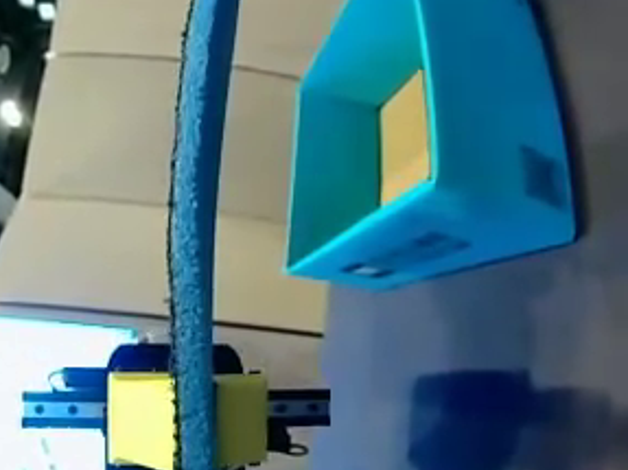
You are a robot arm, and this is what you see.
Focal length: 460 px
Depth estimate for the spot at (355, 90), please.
2.3 ft.

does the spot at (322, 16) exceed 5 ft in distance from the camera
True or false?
True.

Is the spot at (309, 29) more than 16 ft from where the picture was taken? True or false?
False.

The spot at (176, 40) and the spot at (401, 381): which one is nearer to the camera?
The spot at (401, 381).

